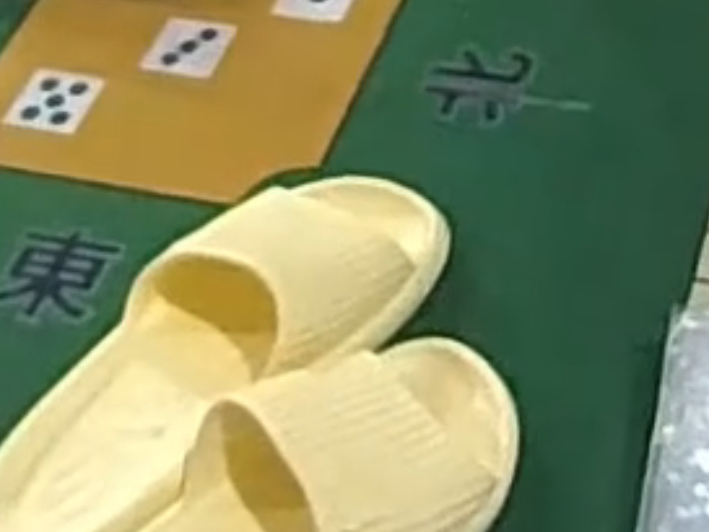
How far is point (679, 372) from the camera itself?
25.48 inches

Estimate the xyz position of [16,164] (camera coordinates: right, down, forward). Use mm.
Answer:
(-177, -54, 841)

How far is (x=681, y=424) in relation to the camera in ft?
2.089

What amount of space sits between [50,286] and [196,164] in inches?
3.99

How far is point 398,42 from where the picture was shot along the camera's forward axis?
85.0 cm

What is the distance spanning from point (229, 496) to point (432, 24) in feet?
1.024

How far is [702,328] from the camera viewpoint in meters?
0.657

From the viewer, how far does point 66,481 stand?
68.5 centimetres

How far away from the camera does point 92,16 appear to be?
0.901 metres

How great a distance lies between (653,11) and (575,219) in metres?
0.145

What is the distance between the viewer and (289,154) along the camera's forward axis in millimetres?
812

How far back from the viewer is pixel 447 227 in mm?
744

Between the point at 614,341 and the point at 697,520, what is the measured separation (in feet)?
0.372

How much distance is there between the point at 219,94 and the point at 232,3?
0.068 metres

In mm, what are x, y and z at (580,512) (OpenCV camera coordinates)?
(94, 102, 657)

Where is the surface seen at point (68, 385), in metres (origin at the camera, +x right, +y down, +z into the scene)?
(-0.125, 0.052, 0.708)

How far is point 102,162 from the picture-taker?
0.836 metres
